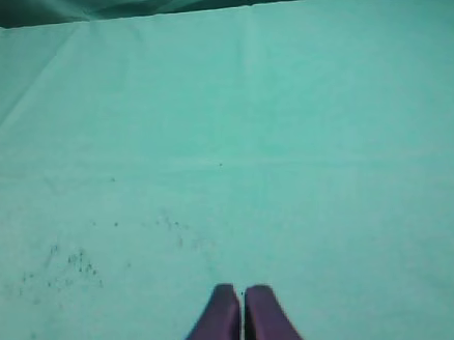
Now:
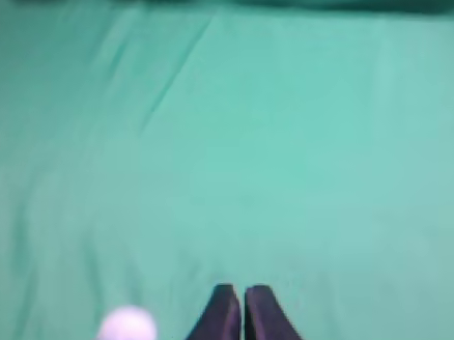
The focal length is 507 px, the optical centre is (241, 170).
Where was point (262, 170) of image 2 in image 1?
[127, 145]
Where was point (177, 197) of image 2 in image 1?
[27, 186]
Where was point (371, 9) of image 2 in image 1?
[236, 4]
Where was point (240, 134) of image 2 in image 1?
[103, 119]
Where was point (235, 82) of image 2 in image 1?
[98, 77]
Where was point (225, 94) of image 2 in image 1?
[87, 88]
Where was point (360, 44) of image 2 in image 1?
[226, 29]
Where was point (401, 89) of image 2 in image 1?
[270, 57]
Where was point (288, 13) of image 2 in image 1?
[154, 16]
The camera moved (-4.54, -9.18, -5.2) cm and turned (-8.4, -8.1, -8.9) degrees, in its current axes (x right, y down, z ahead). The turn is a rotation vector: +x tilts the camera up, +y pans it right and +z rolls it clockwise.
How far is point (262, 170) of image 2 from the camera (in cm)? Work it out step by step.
Same point in image 1: (127, 145)
Lens distortion: small
Corrected for the turn = (127, 145) rotated by (8.4, 8.1, 8.9) degrees = (210, 59)
Shift in y = 59 − 170 = -111 px
Pixels from centre = 59 − 170 = -111 px
Depth = (focal length × move down − pixels from centre × move ahead) ÷ shift = (507 × (-9.18) − (-111) × (-5.2)) ÷ (-111) = (-4654.26 − 577.2) ÷ (-111) = -5231.46 ÷ (-111) = 47.1 cm
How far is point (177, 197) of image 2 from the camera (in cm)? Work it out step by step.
Same point in image 1: (27, 186)
Lens distortion: small
Corrected for the turn = (27, 186) rotated by (8.4, 8.1, 8.9) degrees = (111, 86)
Shift in y = 86 − 197 = -111 px
Pixels from centre = 86 − 170 = -84 px
Depth = (focal length × move down − pixels from centre × move ahead) ÷ shift = (507 × (-9.18) − (-84) × (-5.2)) ÷ (-111) = (-4654.26 − 436.8) ÷ (-111) = -5091.06 ÷ (-111) = 45.9 cm
